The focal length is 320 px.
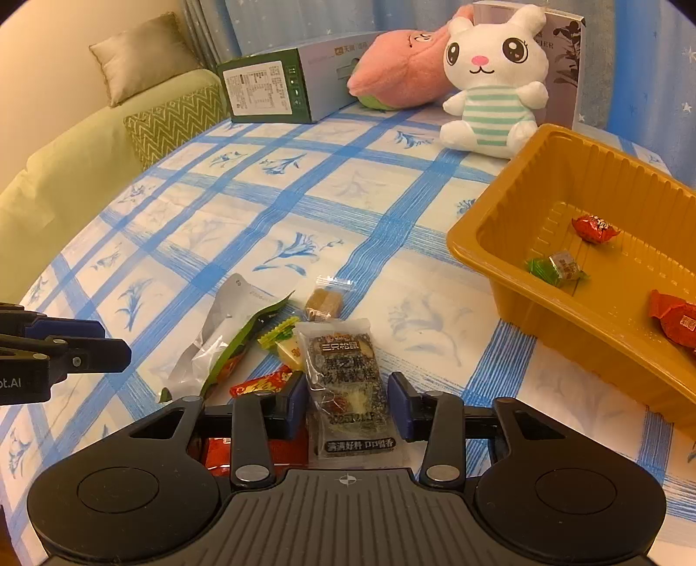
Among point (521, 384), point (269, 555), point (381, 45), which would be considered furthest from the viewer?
point (381, 45)

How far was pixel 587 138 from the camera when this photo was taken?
203 mm

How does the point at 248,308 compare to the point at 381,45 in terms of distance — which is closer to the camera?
the point at 248,308

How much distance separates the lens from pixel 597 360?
0.140 m

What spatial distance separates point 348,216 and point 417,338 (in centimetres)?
13.5

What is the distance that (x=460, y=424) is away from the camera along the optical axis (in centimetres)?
7.5

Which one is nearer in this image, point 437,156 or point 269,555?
point 269,555

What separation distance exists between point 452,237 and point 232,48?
144.0 cm

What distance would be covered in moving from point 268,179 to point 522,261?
0.922 ft

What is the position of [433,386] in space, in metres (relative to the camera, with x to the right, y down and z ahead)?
(0.049, 0.048, 0.175)

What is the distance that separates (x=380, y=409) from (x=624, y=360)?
5.02 inches

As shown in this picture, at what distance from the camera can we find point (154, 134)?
946mm

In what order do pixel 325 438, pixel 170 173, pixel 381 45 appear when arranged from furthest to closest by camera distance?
1. pixel 170 173
2. pixel 381 45
3. pixel 325 438

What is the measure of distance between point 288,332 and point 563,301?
15.6 centimetres

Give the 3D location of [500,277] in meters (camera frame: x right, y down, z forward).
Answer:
(0.067, -0.011, 0.132)

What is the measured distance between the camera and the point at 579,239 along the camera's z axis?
0.710 ft

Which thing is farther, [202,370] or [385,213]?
[385,213]

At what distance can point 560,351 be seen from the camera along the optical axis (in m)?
0.164

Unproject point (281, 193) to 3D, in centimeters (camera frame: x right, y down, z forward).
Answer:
(-6.8, -11.3, 32.3)

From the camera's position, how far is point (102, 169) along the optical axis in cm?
94.2

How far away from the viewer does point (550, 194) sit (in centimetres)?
23.6

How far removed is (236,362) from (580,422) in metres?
0.211

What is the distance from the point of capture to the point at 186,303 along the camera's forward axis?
0.250 meters
